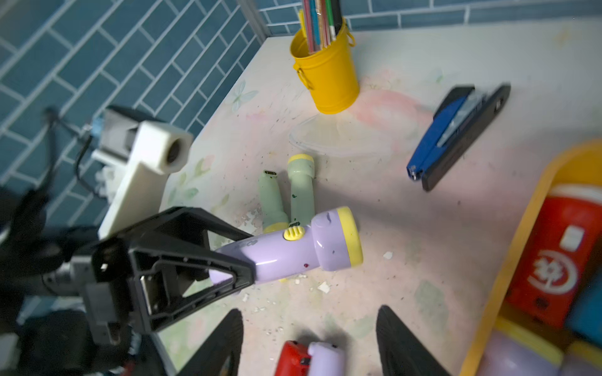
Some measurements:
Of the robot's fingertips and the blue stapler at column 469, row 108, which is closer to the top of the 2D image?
the blue stapler at column 469, row 108

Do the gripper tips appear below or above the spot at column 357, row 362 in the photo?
above

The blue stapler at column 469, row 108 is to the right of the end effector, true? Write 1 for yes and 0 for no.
1

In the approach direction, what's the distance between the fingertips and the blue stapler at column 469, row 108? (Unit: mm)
228

